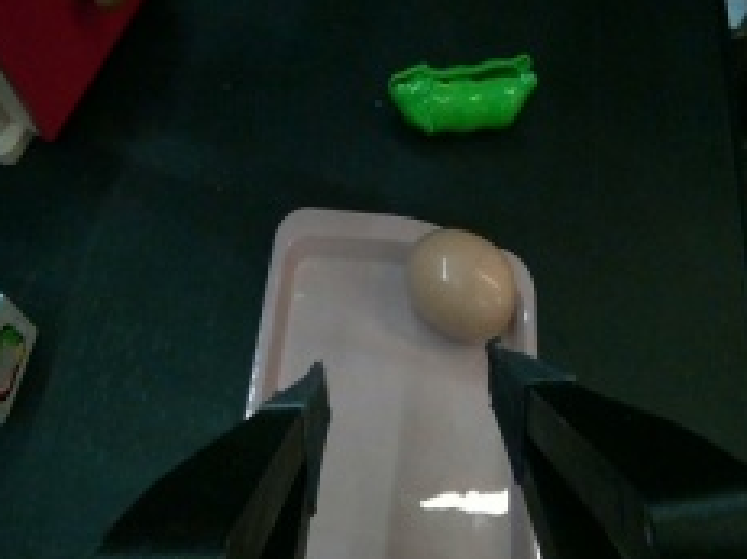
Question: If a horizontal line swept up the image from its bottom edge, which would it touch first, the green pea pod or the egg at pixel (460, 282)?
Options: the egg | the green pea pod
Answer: the egg

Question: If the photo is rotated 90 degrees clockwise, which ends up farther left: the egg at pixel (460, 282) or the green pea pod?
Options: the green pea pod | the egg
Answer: the egg

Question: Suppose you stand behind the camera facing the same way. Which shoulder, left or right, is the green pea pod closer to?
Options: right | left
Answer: right

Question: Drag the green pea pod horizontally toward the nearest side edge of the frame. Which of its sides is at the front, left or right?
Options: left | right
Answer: right

